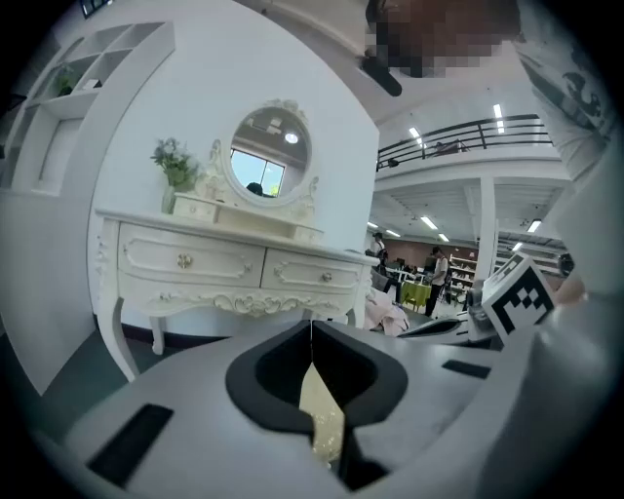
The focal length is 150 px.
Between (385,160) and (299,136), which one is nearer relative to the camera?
(299,136)

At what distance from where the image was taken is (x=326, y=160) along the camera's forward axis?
906 millimetres

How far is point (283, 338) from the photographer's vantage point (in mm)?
79

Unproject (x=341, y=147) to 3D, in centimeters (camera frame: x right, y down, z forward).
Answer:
(22.0, -76.7, 96.6)

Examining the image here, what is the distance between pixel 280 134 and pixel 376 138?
104.4 centimetres

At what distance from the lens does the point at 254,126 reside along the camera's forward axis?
65.5 cm

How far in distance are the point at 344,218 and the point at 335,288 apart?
0.698m

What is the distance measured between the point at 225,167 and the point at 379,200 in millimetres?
4325

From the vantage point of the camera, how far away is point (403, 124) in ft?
10.218

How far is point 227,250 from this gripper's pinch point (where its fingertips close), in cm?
32.8

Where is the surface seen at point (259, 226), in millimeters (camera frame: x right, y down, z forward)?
(-251, -112, 681)

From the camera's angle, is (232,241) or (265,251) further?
(265,251)

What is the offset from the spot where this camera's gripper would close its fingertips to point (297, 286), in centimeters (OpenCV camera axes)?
(-5.3, 6.0, 34.6)

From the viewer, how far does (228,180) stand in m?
0.629

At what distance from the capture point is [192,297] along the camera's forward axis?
304 millimetres

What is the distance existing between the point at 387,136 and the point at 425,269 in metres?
5.251

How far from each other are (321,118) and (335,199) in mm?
595

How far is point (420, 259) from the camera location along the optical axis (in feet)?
17.737

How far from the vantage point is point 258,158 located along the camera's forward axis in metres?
0.715

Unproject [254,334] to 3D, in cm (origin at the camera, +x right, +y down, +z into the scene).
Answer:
(-3.6, 5.3, 8.2)

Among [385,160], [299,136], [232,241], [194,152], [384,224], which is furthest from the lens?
[384,224]

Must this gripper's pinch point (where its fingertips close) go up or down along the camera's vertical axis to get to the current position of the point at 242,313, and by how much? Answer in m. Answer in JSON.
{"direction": "down", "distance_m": 0.127}

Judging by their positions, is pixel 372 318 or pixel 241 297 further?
pixel 372 318

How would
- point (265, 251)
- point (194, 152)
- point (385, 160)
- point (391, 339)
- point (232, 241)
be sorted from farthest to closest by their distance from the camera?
point (385, 160) → point (194, 152) → point (265, 251) → point (232, 241) → point (391, 339)

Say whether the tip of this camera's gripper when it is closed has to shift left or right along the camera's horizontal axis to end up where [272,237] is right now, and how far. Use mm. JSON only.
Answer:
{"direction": "left", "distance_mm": 115}

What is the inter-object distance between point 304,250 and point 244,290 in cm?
20.8

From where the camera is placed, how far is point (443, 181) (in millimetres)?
2065
